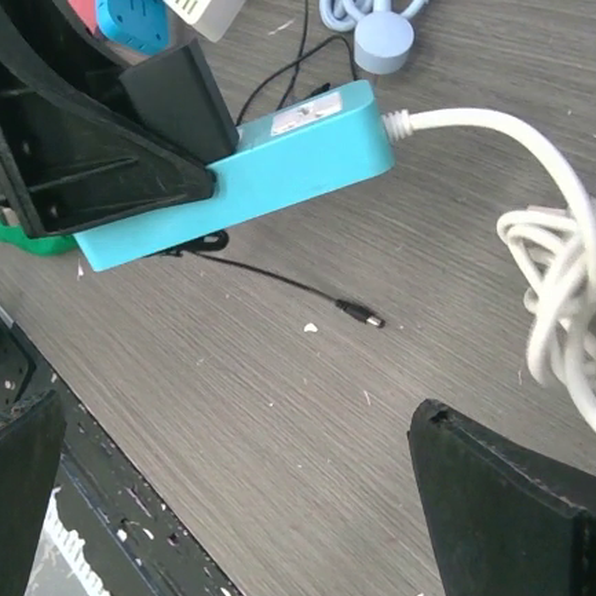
Operator: If a depth cutoff kept only the closer of the thin black lead at [354, 311] and the strip at [262, 179], would the thin black lead at [354, 311] be cut out? Format: JSON
Robot: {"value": "yes"}
Operator: In 'the thin black lead at [354, 311] is ___ the camera than the strip at [262, 179]', which phrase, closer to or farther from, would make the sentence wrong? Format: JSON
Robot: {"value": "closer to"}
Operator: A curtain drawn sideways across the camera's view hides the strip at [262, 179] sooner than the thin black lead at [354, 311]. Was it drawn from the left or right? Format: JSON
Robot: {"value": "left"}
Operator: If this camera image were flipped horizontally once, which side of the thin black lead at [354, 311] would the strip at [262, 179] be on: right or left? Format: JSON
Robot: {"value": "right"}
